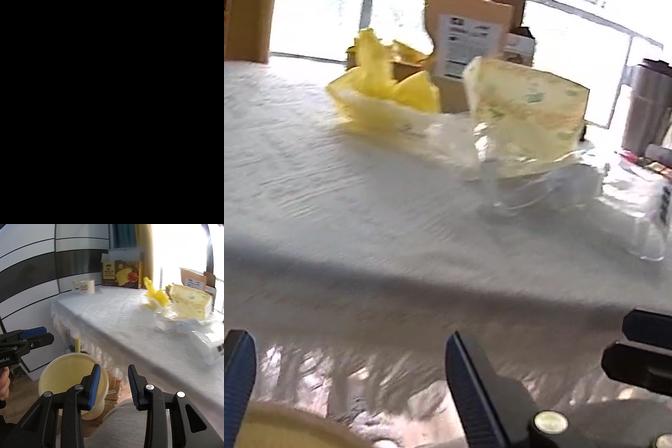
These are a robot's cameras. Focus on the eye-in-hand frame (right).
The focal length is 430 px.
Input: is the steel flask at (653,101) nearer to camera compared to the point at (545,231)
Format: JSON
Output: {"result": false}
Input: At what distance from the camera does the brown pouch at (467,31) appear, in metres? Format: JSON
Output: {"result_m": 0.588}
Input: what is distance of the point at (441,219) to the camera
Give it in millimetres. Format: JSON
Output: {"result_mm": 305}
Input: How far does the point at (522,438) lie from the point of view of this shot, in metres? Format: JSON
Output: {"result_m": 0.076}
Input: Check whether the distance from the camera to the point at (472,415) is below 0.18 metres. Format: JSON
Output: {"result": true}
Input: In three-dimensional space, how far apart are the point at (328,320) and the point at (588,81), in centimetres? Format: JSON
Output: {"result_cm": 255.9}
